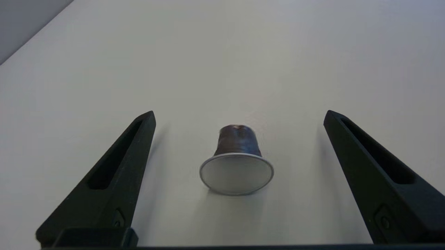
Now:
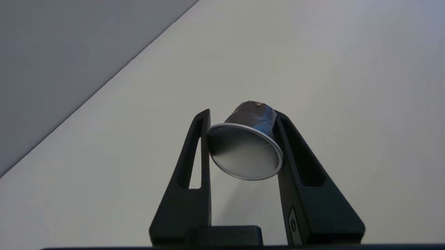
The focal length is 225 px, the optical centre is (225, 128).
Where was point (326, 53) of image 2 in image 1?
[261, 83]
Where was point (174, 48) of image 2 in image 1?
[5, 112]
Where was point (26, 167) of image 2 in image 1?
out of view
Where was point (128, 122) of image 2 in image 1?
out of view
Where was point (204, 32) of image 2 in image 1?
[65, 72]
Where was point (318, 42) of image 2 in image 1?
[248, 66]
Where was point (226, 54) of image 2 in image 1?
[100, 110]
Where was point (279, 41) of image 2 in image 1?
[187, 73]
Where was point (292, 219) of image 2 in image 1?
on the gripper
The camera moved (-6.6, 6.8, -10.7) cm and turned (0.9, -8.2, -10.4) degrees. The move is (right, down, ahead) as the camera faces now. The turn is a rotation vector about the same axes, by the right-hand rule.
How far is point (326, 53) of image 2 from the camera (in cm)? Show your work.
Match in image 1: (261, 83)
Lens distortion: small
Corrected for the turn = (261, 83) rotated by (-0.9, 8.2, 10.4) degrees = (302, 96)
Shift in y = 96 − 53 = 43 px
Pixels from centre = 96 − 128 = -32 px
Depth = (focal length × move down − pixels from centre × move ahead) ÷ shift = (225 × 6.8 − (-32) × (-10.7)) ÷ 43 = (1530 − 342.4) ÷ 43 = 1187.6 ÷ 43 = 27.6 cm
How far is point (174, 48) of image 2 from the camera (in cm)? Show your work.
Match in image 1: (5, 112)
Lens distortion: small
Corrected for the turn = (5, 112) rotated by (-0.9, 8.2, 10.4) degrees = (66, 85)
Shift in x = 66 − 174 = -108 px
Pixels from centre = 66 − 225 = -159 px
Depth = (focal length × move right − pixels from centre × move ahead) ÷ shift = (225 × (-6.6) − (-159) × (-10.7)) ÷ (-108) = (-1485 − 1701.3) ÷ (-108) = -3186.3 ÷ (-108) = 29.5 cm
